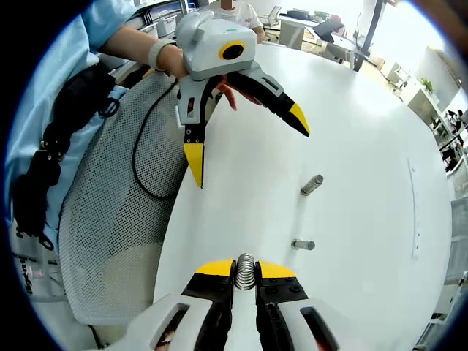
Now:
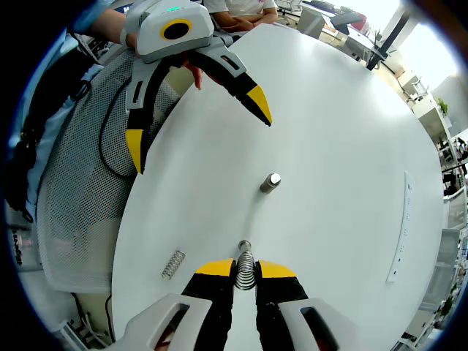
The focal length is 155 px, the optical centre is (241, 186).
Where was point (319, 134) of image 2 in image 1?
[335, 140]
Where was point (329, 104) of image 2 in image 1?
[336, 113]
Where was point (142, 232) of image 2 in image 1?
[191, 250]
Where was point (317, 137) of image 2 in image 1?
[334, 143]
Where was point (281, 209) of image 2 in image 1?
[320, 207]
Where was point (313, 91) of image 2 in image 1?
[321, 104]
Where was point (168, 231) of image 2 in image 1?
[222, 245]
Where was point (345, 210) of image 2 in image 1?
[368, 199]
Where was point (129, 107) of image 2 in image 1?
[184, 122]
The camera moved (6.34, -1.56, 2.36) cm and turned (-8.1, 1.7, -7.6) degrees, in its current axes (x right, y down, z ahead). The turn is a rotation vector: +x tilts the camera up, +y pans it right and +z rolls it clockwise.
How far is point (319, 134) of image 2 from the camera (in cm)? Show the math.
Same point in image 1: (335, 140)
Lens distortion: too large to triangulate
Depth by eye ≈ 24.1 cm
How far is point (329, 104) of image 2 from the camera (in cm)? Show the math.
Same point in image 1: (336, 113)
Lens distortion: too large to triangulate
Depth by eye ≈ 25.9 cm
